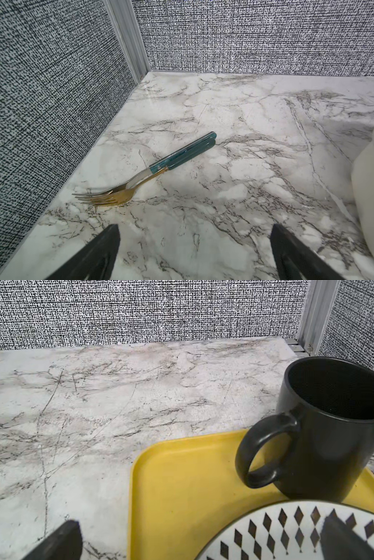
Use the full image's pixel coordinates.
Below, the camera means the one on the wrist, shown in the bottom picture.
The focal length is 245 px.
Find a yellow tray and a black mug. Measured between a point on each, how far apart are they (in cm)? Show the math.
Yellow tray: pixel (181, 487), depth: about 22.7 cm
Black mug: pixel (332, 429), depth: about 16.8 cm
Difference across the image: about 12.2 cm
Depth difference = 22.7 - 16.8 = 5.9 cm
Distance = sqrt(difference across the image^2 + depth difference^2) = sqrt(12.2^2 + 5.9^2) = 13.6 cm
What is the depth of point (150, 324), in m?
0.455
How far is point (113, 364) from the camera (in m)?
0.407
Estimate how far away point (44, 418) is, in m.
0.303
